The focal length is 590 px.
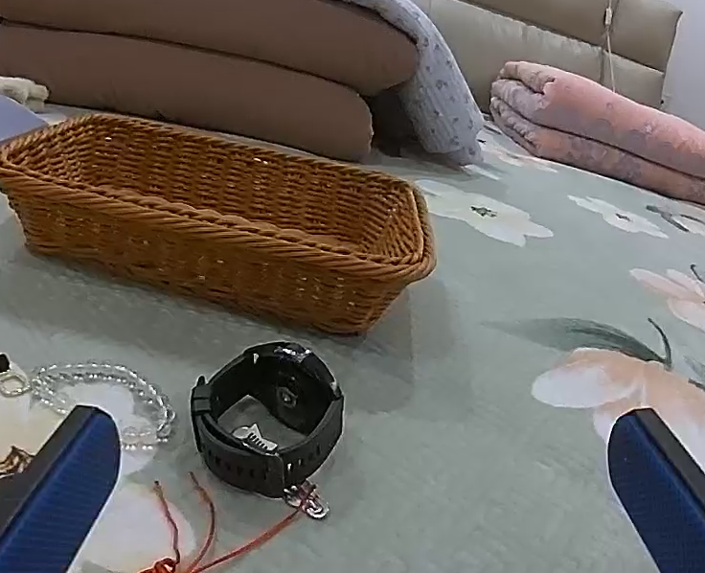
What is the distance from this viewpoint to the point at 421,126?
0.88 m

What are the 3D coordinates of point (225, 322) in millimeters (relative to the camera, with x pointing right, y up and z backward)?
(-74, -21, -342)

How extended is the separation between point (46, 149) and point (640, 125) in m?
1.39

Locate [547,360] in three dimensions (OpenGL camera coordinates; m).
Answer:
(0.135, -0.053, -0.396)

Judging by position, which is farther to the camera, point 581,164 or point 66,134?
point 581,164

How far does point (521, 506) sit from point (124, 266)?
26.5 cm

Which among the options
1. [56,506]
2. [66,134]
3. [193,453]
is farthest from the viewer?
[66,134]

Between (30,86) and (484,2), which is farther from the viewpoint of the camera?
(484,2)

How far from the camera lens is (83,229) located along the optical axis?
12.99 inches

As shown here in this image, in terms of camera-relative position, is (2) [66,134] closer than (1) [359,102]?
Yes

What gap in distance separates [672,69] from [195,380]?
241.4 centimetres

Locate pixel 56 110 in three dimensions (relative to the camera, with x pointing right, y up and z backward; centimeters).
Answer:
(-39.6, 22.8, -69.4)

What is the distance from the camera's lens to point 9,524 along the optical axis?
69 mm

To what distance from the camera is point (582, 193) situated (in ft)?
3.54

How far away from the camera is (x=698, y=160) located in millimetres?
1372

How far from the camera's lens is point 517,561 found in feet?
0.73

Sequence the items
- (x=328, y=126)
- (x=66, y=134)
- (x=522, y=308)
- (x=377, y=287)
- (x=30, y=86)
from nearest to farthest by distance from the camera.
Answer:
(x=377, y=287) < (x=66, y=134) < (x=522, y=308) < (x=30, y=86) < (x=328, y=126)

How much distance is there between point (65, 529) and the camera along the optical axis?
83mm

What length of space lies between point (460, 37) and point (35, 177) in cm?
171.4

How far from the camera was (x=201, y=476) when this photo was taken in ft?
0.76

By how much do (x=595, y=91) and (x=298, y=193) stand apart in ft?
3.79

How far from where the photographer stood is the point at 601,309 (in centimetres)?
51.3

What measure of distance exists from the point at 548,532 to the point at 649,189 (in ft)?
4.62
